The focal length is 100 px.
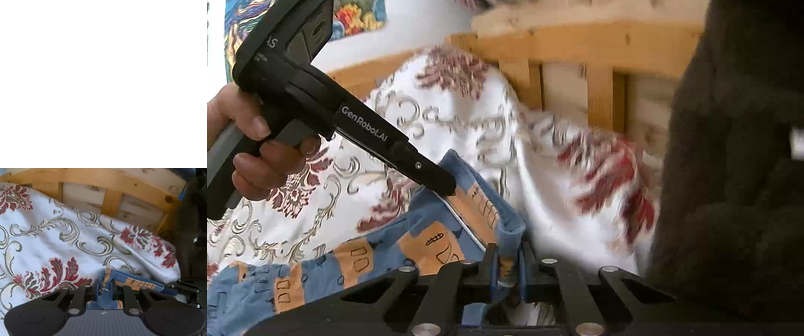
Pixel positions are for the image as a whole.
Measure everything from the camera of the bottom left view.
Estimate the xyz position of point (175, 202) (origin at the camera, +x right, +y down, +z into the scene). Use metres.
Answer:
(0.200, -0.141, 0.209)

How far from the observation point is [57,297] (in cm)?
7.1

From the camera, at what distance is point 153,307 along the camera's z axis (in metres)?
0.06

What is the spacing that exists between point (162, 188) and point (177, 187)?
2.54 inches

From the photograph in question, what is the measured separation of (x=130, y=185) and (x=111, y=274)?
223 millimetres

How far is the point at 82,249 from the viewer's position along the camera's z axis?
19.8cm

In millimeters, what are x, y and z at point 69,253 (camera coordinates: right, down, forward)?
(-66, 2, 191)

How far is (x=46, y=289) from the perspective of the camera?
156 millimetres

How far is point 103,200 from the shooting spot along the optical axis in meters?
0.27

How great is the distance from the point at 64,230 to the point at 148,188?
0.23m

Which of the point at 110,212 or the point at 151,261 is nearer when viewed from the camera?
the point at 151,261

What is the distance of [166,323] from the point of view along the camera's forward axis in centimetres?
4.1

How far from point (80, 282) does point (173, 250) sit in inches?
8.20

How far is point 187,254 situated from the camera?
17.1 cm

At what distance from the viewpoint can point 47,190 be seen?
0.26m

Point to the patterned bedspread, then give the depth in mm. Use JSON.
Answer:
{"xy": [50, 238], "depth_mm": 209}

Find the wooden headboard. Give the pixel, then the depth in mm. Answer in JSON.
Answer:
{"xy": [111, 202], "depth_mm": 265}

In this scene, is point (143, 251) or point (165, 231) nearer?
point (143, 251)

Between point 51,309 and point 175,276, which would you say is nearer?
point 51,309
